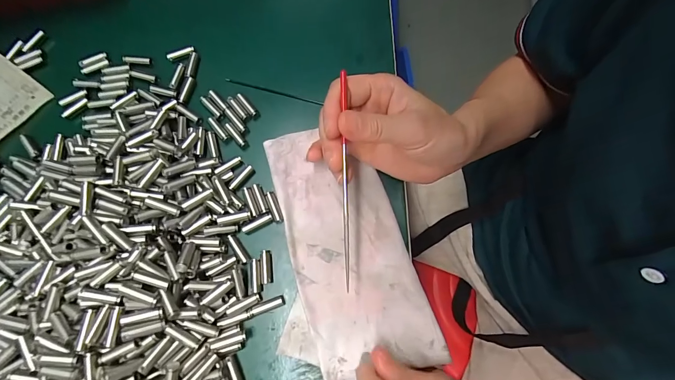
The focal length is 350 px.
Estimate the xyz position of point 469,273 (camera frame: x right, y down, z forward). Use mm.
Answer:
(170, 107, 446)

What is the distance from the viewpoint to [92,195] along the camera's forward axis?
9.74 inches

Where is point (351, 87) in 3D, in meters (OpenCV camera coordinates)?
(0.009, -0.066, 0.221)

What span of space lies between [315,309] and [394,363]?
0.217 ft

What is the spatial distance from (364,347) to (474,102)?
0.692ft

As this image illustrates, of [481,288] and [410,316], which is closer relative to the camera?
[410,316]

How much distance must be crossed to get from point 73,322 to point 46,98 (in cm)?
20.1

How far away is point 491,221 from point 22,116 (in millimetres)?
481

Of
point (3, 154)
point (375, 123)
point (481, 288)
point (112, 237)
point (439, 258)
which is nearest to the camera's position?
point (375, 123)

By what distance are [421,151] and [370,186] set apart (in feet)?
0.194

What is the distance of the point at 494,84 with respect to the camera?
0.327 meters

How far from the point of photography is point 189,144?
278 millimetres

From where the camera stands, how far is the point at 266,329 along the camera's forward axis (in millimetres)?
254

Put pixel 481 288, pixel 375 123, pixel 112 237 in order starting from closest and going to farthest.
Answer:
1. pixel 375 123
2. pixel 112 237
3. pixel 481 288

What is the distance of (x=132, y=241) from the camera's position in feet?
0.804

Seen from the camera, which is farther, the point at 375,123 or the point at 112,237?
the point at 112,237

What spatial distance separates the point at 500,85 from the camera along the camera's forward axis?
1.051ft

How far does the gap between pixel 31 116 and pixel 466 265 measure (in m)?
0.481

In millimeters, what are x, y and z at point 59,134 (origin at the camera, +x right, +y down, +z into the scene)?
(-232, -46, 289)

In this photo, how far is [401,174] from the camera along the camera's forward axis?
26.4 cm

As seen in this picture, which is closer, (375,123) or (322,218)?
(375,123)

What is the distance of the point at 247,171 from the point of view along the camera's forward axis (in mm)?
278

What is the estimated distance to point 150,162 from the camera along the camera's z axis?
0.261 meters
